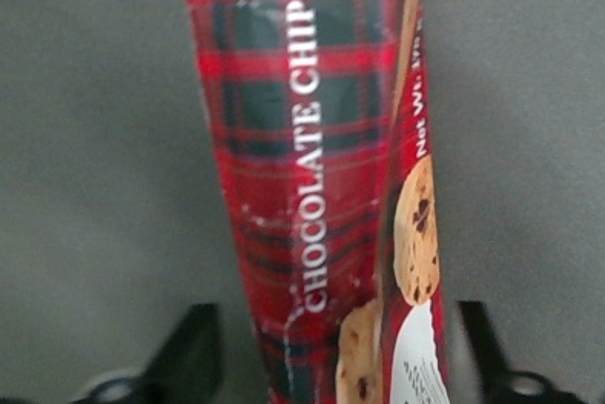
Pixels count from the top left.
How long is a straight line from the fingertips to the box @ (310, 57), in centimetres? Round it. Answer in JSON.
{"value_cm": 10}

